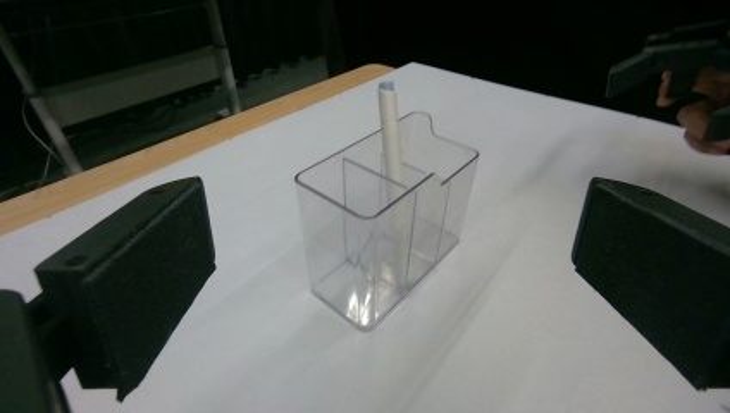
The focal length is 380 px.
Is the camera more than 20 inches away from the container seen at x=388, y=233?
Answer:
no
distance the container seen at x=388, y=233 and point x=668, y=393
Use inches.
Answer:
around 7.6 inches
Taking depth into account, what's the distance between point x=295, y=219 and point x=80, y=138 (inches)?
Answer:
around 82.8 inches
What distance is point x=219, y=143 from the camera at (inches)?
Answer:
around 19.7 inches
